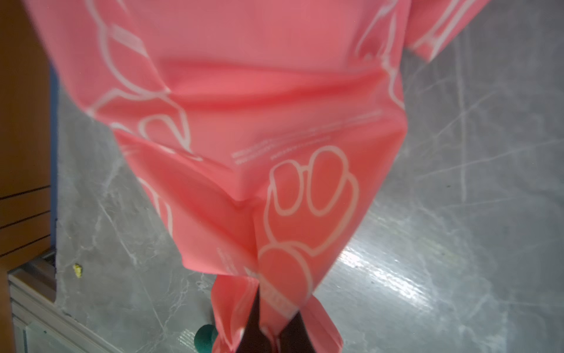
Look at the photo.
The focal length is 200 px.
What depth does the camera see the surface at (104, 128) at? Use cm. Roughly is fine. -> 15
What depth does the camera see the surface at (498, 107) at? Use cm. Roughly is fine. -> 9
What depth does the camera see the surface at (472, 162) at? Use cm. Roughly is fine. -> 10
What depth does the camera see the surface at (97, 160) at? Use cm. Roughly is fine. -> 15
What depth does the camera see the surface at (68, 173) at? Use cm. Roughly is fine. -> 17
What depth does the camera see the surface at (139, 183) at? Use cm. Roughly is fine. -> 15
